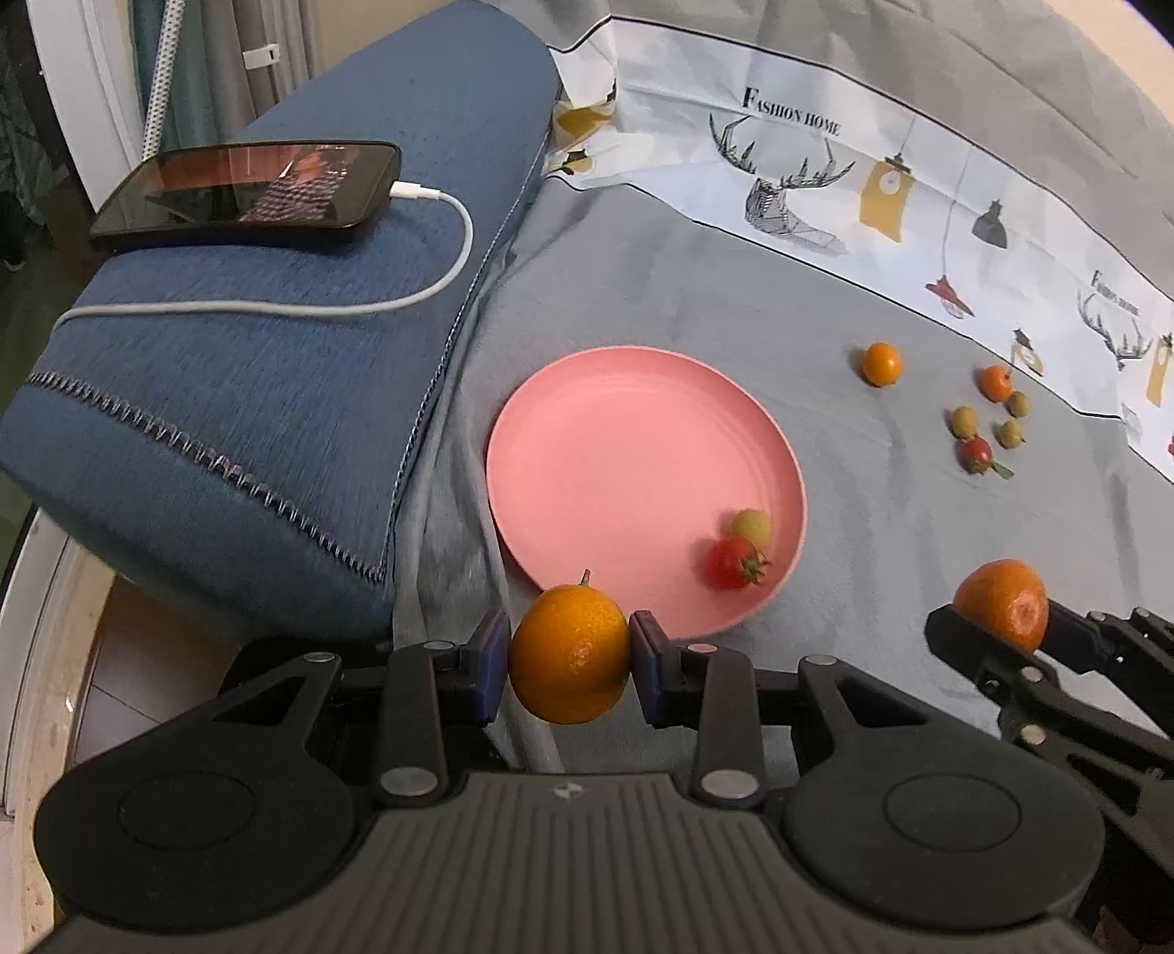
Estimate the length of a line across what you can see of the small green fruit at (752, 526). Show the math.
True span ≈ 2.7 cm
Opposite edges: (733, 515), (771, 538)
Apparent span = sqrt((771 - 733)^2 + (538 - 515)^2) = 44 px
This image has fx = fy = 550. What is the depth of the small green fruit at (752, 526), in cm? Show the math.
Depth = focal length * true span / apparent span = 550 * 2.7 / 44 = 33.8 cm
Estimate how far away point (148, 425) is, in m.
0.152
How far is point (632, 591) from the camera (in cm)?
30.9
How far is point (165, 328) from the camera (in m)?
0.166
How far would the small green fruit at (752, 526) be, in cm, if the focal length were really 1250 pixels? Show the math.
Depth = focal length * true span / apparent span = 1250 * 2.7 / 44 = 76.7 cm
